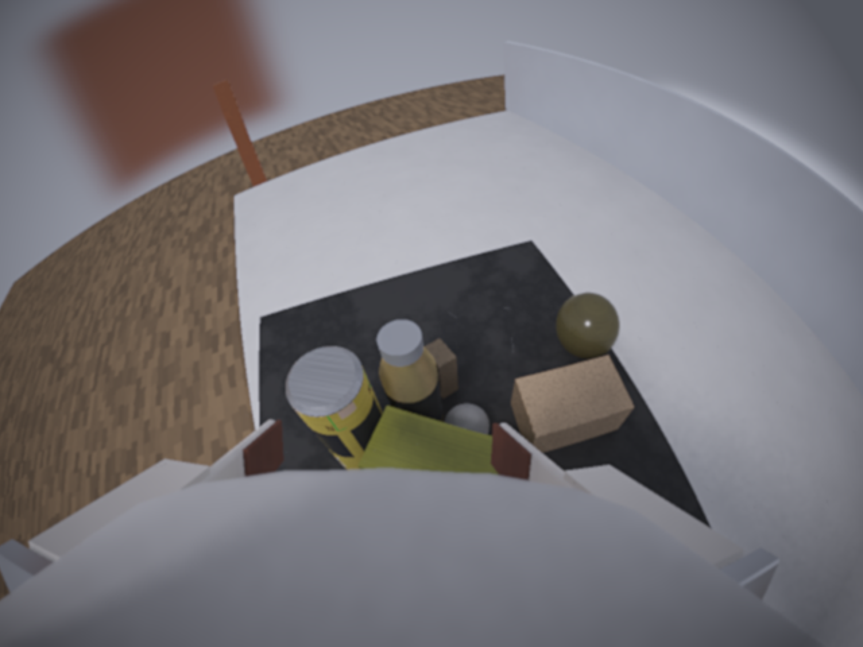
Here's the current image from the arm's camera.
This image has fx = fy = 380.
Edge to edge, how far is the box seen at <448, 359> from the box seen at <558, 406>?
5.3 cm.
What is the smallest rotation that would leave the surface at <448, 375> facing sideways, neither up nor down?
0 degrees.
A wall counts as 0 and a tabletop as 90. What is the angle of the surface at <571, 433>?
1 degree.
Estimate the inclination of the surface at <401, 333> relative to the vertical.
90 degrees.
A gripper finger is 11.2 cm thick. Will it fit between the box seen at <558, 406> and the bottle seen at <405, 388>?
No.
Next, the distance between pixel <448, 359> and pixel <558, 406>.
10.2 cm.
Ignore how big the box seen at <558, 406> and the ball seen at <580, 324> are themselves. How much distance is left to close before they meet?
1.2 cm.
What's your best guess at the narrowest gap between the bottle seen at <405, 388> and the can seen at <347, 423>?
0.9 cm.
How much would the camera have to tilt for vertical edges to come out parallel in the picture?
50 degrees.
